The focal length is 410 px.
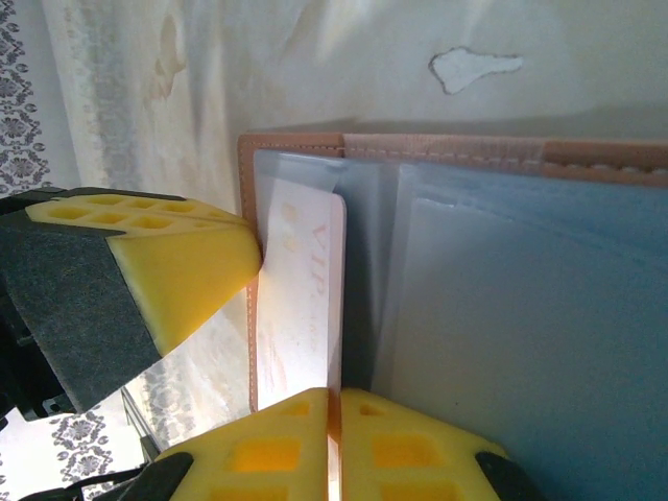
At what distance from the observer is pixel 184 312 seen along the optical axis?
0.112m

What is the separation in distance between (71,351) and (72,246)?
3.0 centimetres

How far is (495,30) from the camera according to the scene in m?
0.060

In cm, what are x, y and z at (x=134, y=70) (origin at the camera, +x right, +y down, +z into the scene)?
(-11.5, -10.6, 23.4)

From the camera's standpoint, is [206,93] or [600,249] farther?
[206,93]

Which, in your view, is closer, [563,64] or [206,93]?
[563,64]

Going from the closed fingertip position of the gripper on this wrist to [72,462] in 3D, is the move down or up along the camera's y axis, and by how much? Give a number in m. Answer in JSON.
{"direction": "down", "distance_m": 0.289}

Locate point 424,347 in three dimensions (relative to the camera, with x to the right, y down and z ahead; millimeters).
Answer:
(17, 18, 79)

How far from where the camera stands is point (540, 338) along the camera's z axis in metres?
0.060

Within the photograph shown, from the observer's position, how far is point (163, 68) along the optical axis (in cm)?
18.9

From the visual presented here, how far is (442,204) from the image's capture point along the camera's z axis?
0.070 metres

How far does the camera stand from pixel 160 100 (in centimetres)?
20.3

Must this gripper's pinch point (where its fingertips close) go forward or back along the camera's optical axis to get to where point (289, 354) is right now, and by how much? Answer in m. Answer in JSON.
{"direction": "forward", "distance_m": 0.027}

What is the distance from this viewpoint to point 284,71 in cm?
10.8

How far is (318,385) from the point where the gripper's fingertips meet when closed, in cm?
1.3

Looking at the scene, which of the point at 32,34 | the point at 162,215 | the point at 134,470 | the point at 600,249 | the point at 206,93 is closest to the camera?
the point at 600,249

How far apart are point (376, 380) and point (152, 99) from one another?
0.635 ft

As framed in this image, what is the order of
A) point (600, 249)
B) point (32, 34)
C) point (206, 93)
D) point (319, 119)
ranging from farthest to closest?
point (32, 34)
point (206, 93)
point (319, 119)
point (600, 249)

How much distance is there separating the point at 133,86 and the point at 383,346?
0.235m

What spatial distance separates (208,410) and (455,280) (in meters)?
0.209

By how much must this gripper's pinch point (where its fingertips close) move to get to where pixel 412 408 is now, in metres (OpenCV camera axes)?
(0.016, -0.004, -0.009)

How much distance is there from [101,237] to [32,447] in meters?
0.704

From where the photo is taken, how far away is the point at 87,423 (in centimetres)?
64.8

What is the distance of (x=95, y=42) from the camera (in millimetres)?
315

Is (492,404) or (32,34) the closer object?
(492,404)

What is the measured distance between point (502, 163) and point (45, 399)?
5.63 inches

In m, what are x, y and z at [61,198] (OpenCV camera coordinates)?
(-0.087, -0.018, 0.130)
